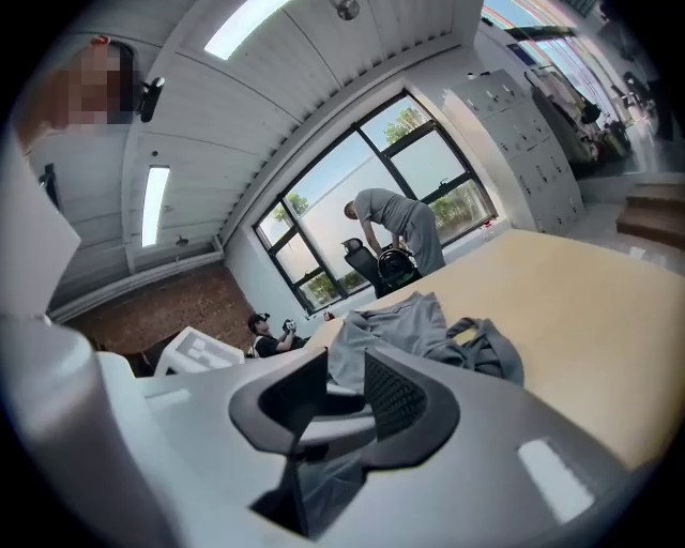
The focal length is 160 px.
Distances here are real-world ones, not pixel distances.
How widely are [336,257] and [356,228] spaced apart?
576 millimetres

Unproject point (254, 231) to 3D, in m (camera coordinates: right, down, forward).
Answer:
(-1.847, -0.772, 2.885)

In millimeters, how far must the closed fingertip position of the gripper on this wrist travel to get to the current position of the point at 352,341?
352

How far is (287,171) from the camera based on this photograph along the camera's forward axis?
2103 millimetres

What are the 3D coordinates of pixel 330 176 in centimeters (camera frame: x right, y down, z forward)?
(-26.4, -144.0, 223.8)

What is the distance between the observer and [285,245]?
2.83 m

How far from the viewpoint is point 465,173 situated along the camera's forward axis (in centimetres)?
161.4

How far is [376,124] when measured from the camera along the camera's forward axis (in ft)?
5.86

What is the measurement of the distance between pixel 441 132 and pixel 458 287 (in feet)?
7.65

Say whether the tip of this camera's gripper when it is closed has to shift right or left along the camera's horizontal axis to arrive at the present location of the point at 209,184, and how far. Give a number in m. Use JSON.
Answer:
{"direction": "left", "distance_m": 1.864}

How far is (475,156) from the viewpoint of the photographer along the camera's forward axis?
129.9 cm

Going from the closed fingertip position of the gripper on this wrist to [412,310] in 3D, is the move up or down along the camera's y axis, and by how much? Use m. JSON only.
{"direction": "down", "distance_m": 0.052}

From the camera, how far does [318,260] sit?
2.65 metres

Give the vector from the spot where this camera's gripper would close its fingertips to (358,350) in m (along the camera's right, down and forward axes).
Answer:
(0.034, 0.157, 0.291)

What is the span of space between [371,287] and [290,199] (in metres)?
2.01

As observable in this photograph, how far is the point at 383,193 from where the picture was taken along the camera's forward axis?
4.198 feet

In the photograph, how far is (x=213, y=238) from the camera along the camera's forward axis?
2.74 meters

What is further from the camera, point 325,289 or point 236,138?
point 325,289

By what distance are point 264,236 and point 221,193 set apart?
116.0 cm

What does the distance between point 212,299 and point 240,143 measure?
9.034ft

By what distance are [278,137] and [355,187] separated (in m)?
1.29

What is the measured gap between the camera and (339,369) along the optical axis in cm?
35.9

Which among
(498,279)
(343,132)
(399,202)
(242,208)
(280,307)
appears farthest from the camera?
(280,307)

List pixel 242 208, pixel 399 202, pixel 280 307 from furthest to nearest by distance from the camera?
1. pixel 280 307
2. pixel 242 208
3. pixel 399 202

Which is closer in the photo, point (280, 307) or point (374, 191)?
point (374, 191)

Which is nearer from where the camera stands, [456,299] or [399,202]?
[456,299]

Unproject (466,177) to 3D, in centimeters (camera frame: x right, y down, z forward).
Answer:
(152.6, -120.6, 162.7)
